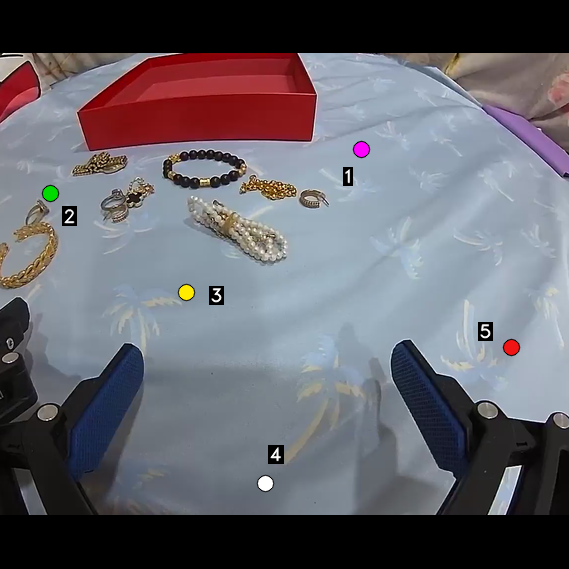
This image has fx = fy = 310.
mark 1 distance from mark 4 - 278 mm
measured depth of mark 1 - 269 mm
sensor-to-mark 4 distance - 101 mm
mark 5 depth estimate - 143 mm
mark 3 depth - 156 mm
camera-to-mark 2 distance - 209 mm
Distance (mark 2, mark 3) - 187 mm
